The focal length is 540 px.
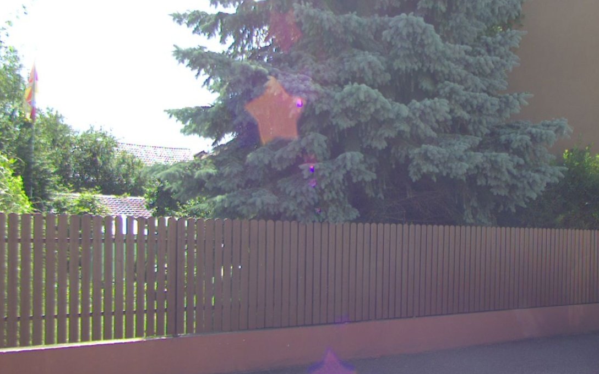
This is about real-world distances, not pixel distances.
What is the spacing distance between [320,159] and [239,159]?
3.32ft

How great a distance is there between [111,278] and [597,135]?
9.08 metres

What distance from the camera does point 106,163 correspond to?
3184 cm

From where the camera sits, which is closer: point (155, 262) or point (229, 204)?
point (155, 262)

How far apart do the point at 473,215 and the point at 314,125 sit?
309 cm

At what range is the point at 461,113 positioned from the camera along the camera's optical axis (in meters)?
6.52

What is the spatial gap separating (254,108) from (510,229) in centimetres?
424

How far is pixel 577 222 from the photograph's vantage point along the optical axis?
8992 millimetres

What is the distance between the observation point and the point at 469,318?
7.62 meters

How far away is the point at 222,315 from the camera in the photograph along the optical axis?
597cm

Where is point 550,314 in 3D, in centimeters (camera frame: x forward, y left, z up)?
(844, -406, -197)

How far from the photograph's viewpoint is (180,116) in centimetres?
779

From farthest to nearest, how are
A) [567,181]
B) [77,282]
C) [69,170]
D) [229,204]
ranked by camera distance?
[69,170] > [567,181] > [229,204] > [77,282]

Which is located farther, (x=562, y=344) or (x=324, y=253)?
(x=562, y=344)

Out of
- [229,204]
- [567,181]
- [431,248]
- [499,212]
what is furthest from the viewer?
[499,212]

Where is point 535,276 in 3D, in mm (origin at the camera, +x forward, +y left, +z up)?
(8342, -3757, -1363)

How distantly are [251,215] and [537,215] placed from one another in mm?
5110

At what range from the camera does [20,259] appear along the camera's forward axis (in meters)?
5.12

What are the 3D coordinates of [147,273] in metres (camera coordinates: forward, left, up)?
(5.67, 1.58, -0.87)

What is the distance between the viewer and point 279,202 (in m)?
6.32

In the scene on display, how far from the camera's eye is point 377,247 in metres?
6.98

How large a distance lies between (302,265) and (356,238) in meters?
0.86

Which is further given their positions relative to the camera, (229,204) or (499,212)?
(499,212)
